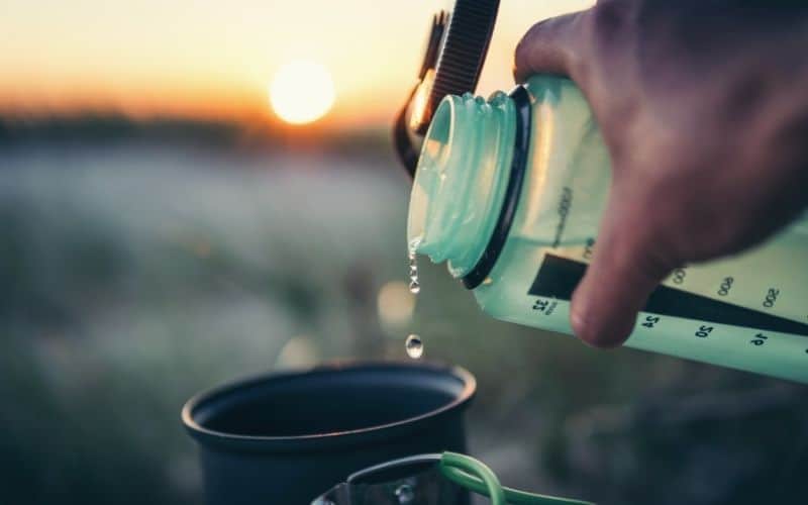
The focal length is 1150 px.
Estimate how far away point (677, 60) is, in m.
0.339
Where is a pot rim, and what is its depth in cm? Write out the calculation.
Position in the image: (320, 437)
Edge pixels: (185, 425), (476, 389)
Apparent size = √((476 − 185)² + (425 − 389)²) = 293 px
Physical size ≈ 11.7 cm
Distance = focal length × physical size ÷ apparent size = 1150 × 11.7 ÷ 293 = 45.9 cm
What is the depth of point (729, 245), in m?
0.337
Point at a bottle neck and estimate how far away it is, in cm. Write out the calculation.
Position in the image: (462, 179)
Edge pixels: (441, 262), (482, 98)
Apparent size = √((482 − 441)² + (262 − 98)²) = 169 px
Physical size ≈ 6.2 cm
Distance = focal length × physical size ÷ apparent size = 1150 × 6.2 ÷ 169 = 42.2 cm
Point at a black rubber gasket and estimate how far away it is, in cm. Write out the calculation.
Position in the image: (509, 193)
Edge pixels: (477, 286), (529, 96)
Apparent size = √((529 − 477)² + (286 − 96)²) = 197 px
Physical size ≈ 7.1 cm
Distance = focal length × physical size ÷ apparent size = 1150 × 7.1 ÷ 197 = 41.4 cm
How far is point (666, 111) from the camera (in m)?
0.335
